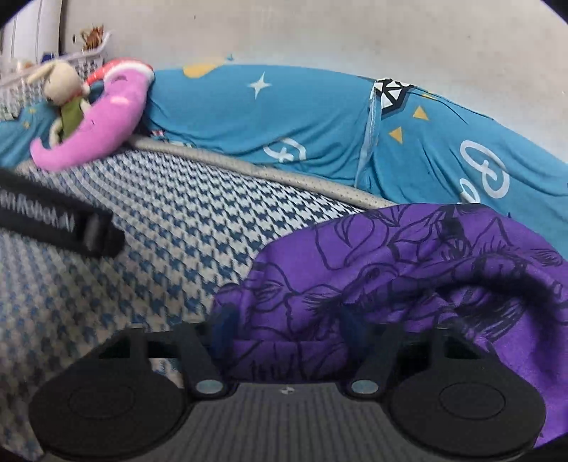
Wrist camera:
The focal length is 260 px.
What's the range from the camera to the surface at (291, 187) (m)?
0.365 meters.
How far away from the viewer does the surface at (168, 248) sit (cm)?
25.2 centimeters.
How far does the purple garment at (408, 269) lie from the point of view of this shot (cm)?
14.5 centimeters.
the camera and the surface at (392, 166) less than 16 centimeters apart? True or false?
False.
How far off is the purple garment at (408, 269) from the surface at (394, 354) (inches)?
3.5 inches.
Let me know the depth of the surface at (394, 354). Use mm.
68 millimeters.
